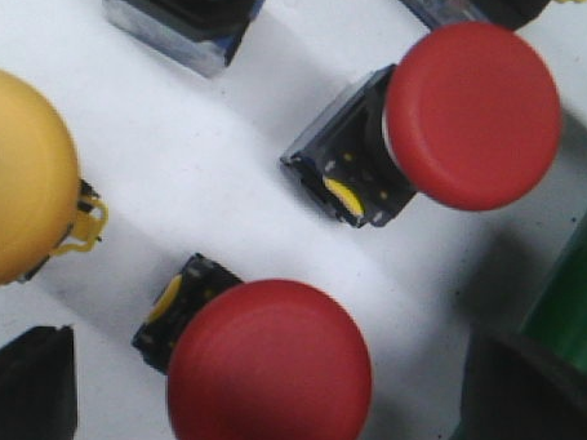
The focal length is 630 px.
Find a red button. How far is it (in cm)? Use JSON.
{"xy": [268, 373], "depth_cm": 11.4}
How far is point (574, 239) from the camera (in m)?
0.156
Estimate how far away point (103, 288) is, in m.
0.180
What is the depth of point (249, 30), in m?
0.193
